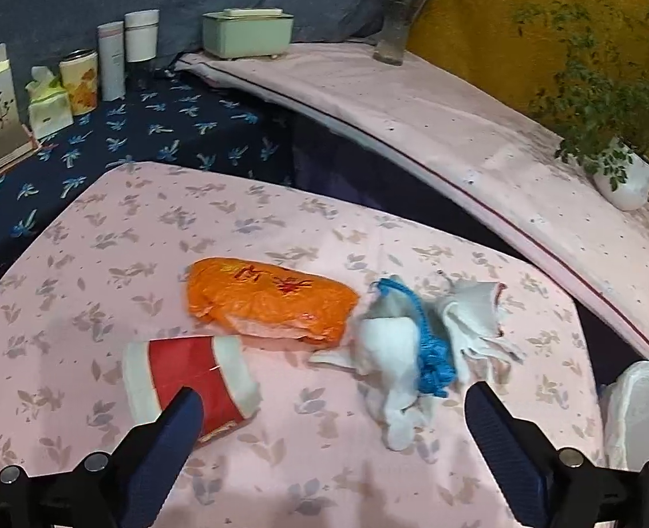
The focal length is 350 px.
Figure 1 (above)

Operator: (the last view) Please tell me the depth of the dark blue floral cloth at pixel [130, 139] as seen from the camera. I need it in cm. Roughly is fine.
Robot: 53 cm
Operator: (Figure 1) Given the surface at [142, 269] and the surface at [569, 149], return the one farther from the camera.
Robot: the surface at [569, 149]
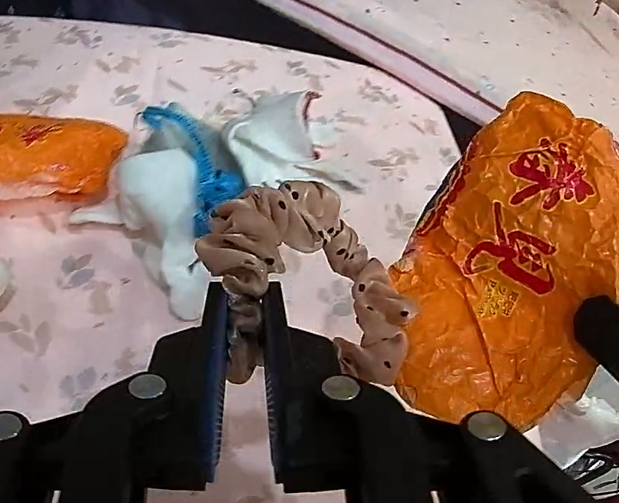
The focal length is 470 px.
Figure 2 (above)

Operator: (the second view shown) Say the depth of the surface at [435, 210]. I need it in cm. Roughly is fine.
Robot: 18 cm
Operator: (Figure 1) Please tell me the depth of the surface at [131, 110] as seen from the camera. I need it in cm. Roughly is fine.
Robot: 62 cm
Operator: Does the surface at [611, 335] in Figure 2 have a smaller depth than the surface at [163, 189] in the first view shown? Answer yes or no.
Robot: yes
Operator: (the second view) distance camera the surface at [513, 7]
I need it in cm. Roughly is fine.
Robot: 62 cm
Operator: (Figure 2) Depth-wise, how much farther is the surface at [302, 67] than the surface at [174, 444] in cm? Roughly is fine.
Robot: 34 cm
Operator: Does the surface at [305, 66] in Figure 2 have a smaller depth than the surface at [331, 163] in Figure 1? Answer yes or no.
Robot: yes
